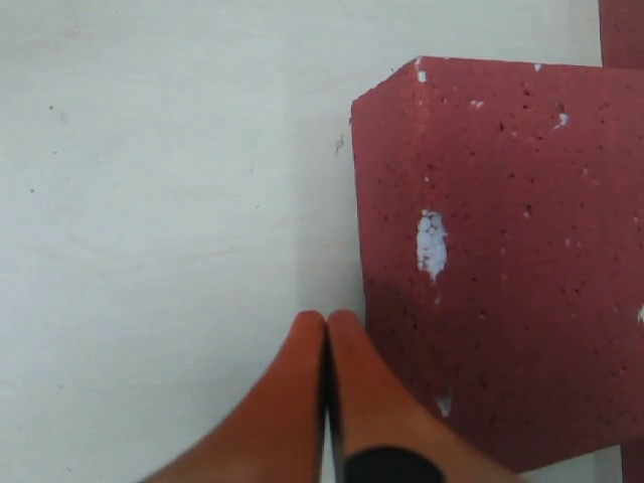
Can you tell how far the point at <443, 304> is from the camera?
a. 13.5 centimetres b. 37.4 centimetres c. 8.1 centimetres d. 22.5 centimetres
a
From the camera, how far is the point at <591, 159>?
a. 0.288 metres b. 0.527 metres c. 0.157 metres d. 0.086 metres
c
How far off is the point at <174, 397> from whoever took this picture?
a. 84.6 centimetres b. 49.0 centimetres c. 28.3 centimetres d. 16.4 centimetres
d
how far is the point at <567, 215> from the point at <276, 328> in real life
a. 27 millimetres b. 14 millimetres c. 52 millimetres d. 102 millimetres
d
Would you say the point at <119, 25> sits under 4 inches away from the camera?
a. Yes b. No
b
